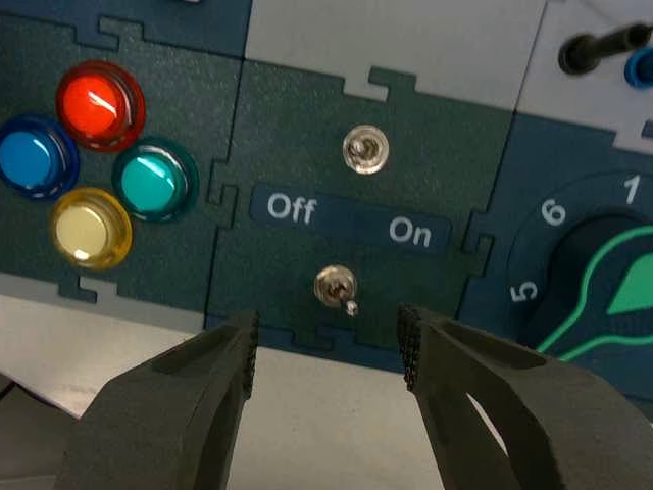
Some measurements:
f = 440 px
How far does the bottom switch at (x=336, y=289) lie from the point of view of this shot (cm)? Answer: 16.9
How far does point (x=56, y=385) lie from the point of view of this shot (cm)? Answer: 27.5
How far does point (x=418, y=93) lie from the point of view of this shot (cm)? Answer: 15.5
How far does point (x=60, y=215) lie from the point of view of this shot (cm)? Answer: 15.8
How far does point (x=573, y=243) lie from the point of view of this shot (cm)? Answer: 15.9
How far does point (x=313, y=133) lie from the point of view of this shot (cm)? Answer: 15.8
